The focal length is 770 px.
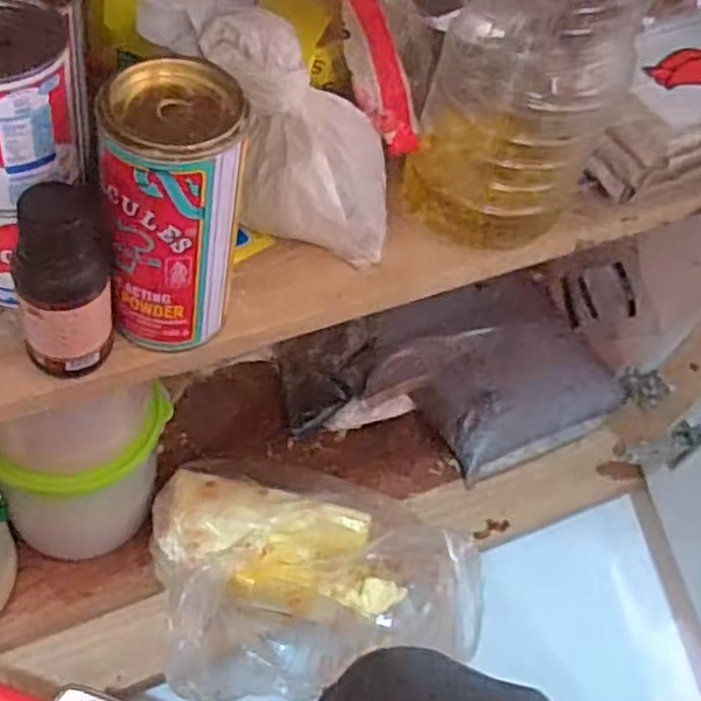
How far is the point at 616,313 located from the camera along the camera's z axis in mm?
891

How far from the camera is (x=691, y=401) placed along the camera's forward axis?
82.5 centimetres

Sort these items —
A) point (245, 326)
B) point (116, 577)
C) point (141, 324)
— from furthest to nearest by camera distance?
point (116, 577) → point (245, 326) → point (141, 324)

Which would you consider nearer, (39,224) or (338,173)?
(39,224)

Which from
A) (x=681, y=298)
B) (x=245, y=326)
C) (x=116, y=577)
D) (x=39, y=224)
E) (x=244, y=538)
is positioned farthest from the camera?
(x=681, y=298)

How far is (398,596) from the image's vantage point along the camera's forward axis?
74.3 centimetres

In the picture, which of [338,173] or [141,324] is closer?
[141,324]

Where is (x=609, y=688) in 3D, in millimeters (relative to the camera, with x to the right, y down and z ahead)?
(254, 345, 849)

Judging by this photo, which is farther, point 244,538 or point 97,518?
point 97,518

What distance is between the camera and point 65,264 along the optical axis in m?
0.357

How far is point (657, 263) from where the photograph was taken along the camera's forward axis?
82.7 cm

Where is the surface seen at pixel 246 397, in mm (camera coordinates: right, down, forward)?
(-123, 54, 875)

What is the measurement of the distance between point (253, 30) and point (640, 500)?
72.2 cm

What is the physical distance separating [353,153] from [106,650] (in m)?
0.493

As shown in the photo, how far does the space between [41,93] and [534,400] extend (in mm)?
668

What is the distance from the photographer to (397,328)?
879mm

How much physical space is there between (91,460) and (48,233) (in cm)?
29.6

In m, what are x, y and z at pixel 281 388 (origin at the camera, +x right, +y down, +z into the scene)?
(-0.081, 0.043, 0.863)

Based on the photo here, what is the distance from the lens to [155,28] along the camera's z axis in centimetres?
43.3

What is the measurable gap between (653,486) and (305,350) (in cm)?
39.2

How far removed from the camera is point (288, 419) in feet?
2.834

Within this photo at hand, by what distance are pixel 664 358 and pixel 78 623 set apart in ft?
2.076

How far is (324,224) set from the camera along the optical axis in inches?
18.63
